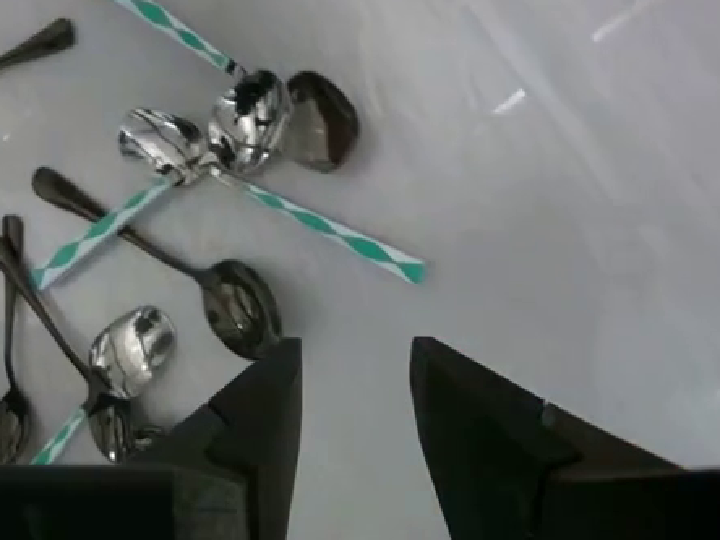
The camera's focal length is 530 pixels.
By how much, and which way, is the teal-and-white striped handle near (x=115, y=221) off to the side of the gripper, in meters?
Left: 0.116 m.
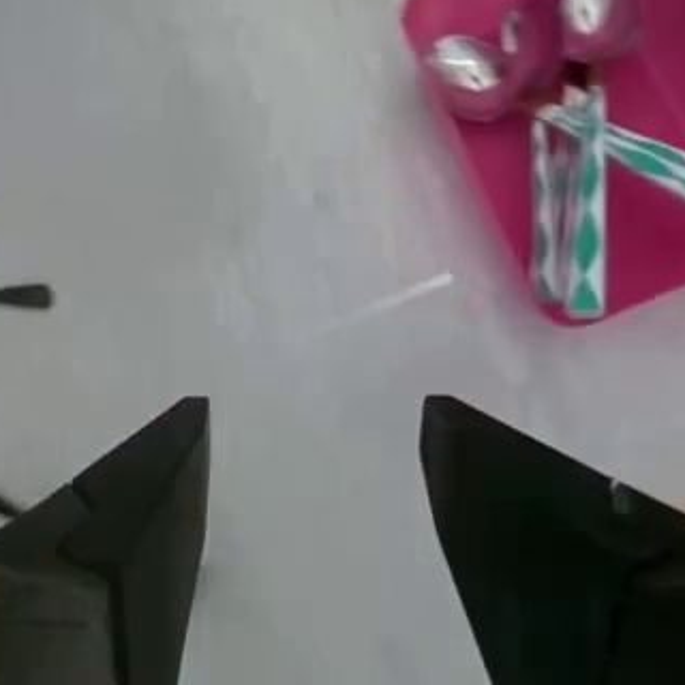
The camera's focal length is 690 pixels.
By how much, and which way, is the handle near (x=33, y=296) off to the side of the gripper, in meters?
Left: 0.153 m.
